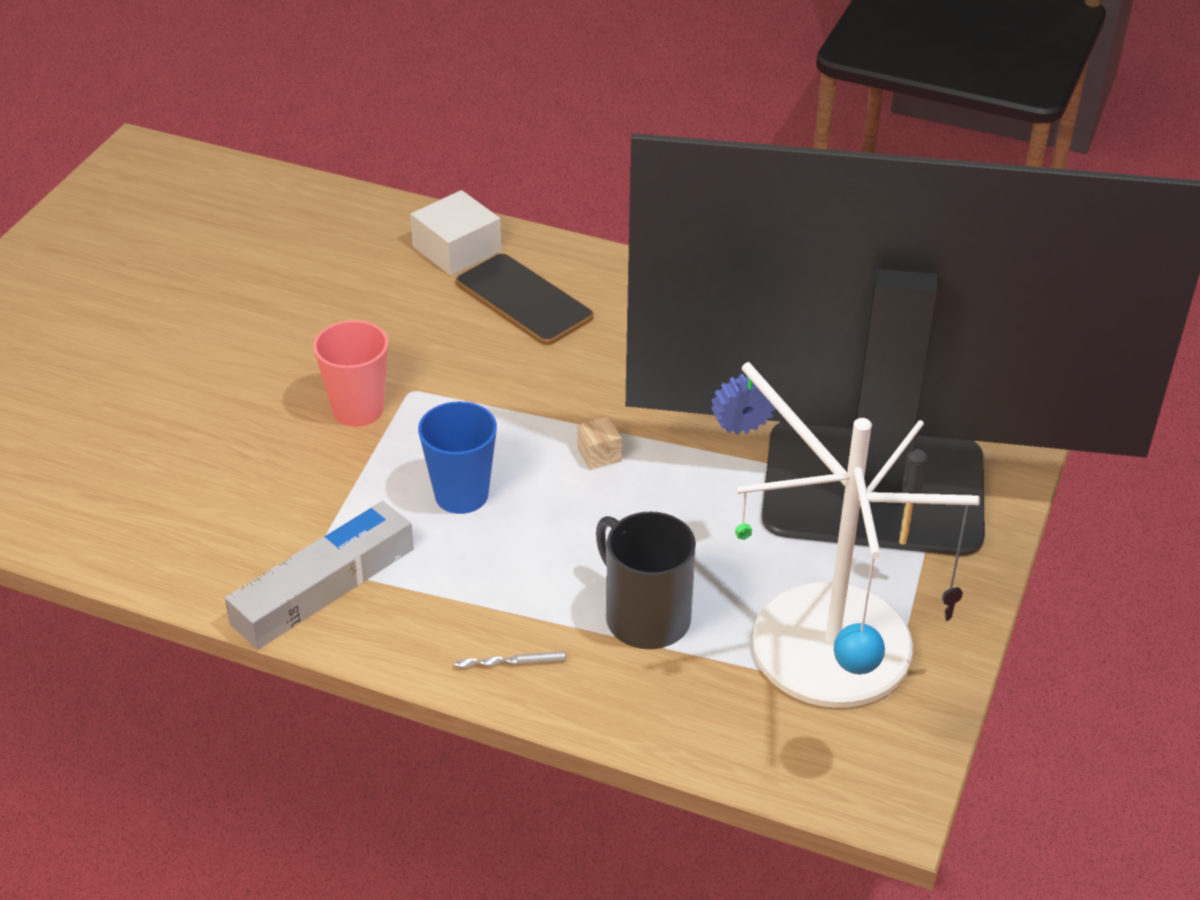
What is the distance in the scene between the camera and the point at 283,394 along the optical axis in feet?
6.45

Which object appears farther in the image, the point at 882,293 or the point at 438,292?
the point at 438,292

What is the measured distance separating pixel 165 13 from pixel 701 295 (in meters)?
2.85

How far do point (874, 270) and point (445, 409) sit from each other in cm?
44.6

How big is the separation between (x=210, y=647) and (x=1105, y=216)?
90.6 centimetres

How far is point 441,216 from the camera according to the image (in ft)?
6.97

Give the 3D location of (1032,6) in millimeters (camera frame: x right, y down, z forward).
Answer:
(789, -809, 3342)

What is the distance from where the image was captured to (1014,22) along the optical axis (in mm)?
3299

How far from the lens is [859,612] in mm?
1719

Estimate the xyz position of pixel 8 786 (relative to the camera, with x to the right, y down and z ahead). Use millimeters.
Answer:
(-842, 479, 2608)

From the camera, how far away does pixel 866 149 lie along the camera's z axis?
3.73 meters

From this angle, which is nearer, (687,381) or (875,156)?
(875,156)

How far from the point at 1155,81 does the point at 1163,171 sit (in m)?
0.35

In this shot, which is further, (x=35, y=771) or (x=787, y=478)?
(x=35, y=771)

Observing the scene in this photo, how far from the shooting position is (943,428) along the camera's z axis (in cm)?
179.1

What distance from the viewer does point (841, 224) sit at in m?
1.65

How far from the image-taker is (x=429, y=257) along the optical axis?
213.9 cm

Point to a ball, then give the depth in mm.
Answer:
(859,649), 1497 mm
